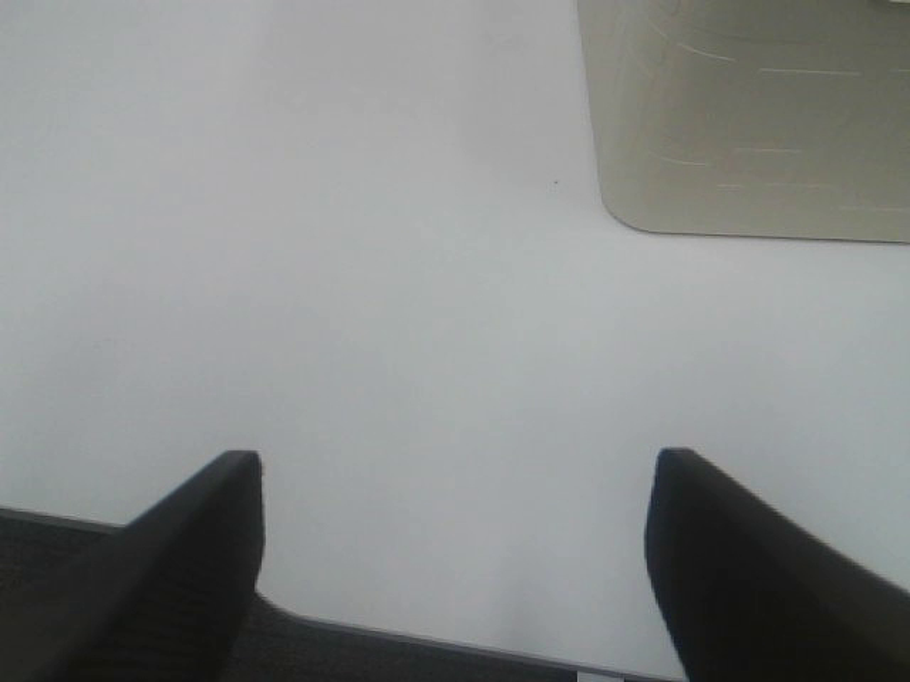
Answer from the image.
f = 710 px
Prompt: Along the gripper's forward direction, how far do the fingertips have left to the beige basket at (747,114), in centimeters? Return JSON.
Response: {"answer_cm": 25.4}

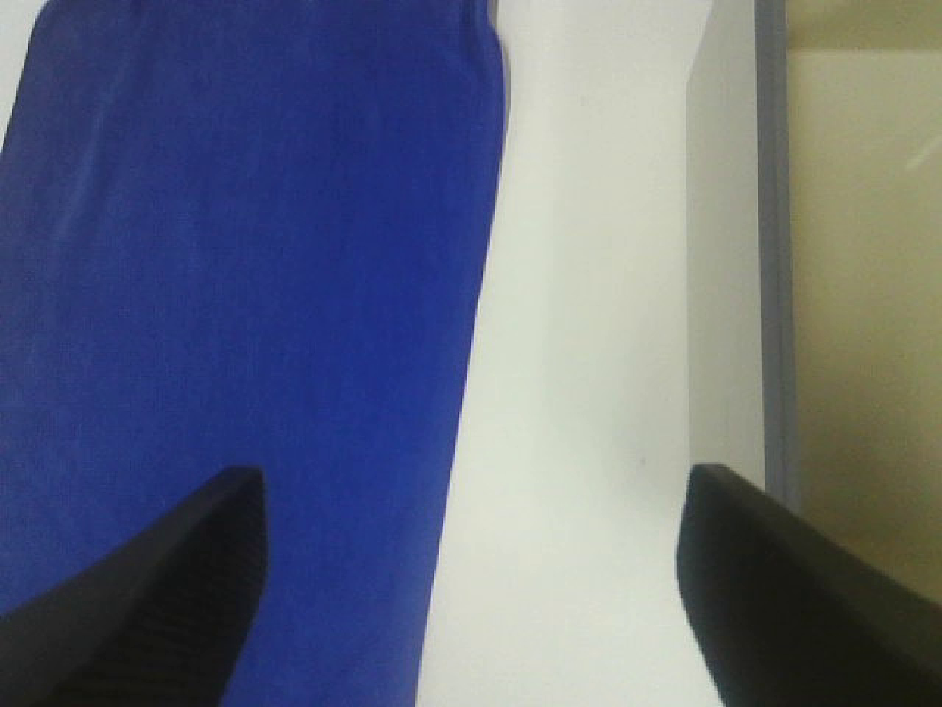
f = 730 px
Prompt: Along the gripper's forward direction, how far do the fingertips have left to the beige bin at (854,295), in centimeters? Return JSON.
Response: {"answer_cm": 31.2}

